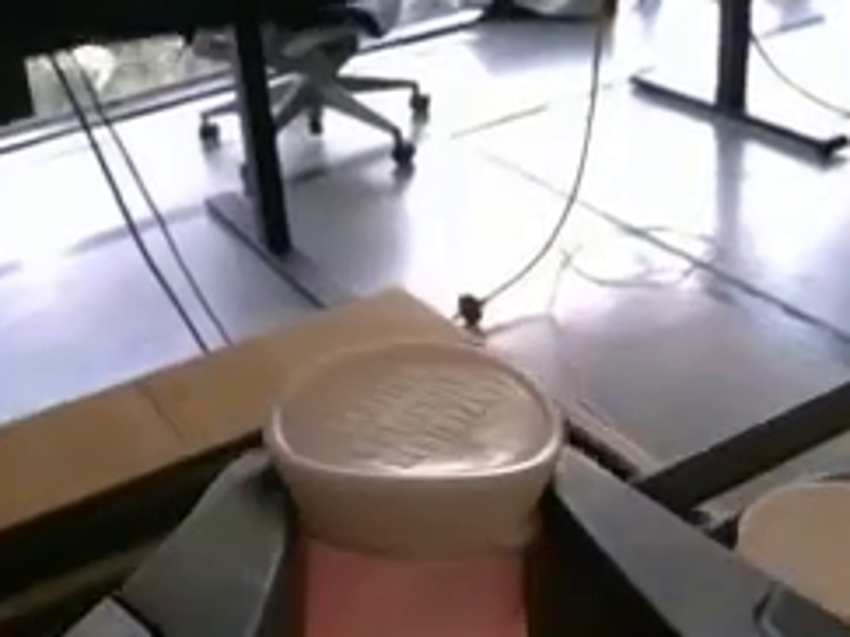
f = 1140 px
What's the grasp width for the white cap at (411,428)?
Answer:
2.4 centimeters
